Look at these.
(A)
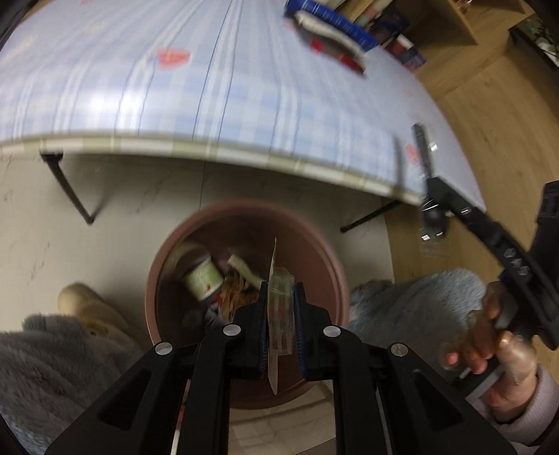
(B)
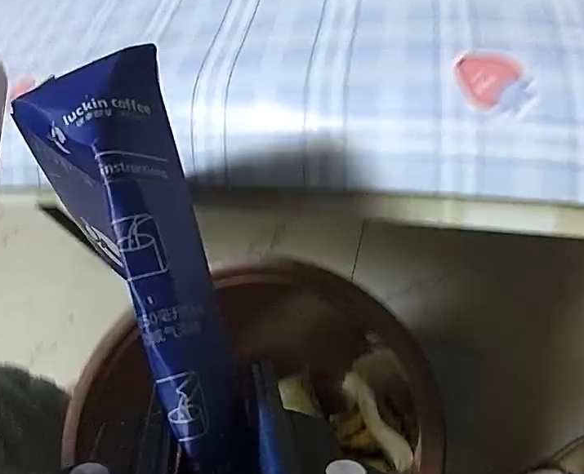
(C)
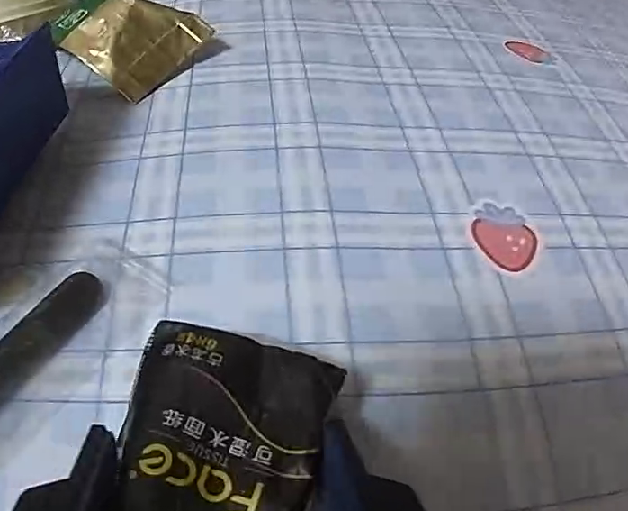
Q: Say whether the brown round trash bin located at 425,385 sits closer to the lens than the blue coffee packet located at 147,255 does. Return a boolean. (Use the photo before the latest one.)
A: false
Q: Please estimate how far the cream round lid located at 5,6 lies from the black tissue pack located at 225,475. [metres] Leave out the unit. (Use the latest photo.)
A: 0.275
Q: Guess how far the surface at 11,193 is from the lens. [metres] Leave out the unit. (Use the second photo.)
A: 0.263
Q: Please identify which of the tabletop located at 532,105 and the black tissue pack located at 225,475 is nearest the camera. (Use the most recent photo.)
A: black tissue pack
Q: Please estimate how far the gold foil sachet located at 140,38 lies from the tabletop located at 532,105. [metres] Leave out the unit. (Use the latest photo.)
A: 0.182
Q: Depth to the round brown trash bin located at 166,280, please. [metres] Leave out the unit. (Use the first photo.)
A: 0.226
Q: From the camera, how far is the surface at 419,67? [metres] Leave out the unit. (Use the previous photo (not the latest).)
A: 0.184
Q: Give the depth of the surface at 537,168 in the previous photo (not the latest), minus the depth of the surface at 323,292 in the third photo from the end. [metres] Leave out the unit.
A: -0.164
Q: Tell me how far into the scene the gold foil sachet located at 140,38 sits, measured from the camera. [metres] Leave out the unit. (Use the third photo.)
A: 0.229
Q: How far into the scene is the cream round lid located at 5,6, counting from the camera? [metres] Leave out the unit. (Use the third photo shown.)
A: 0.249
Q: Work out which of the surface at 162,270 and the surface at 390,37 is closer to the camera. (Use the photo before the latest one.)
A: surface at 162,270
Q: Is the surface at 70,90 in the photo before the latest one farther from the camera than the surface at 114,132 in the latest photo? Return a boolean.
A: false
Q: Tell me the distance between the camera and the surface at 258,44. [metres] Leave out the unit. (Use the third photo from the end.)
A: 0.151
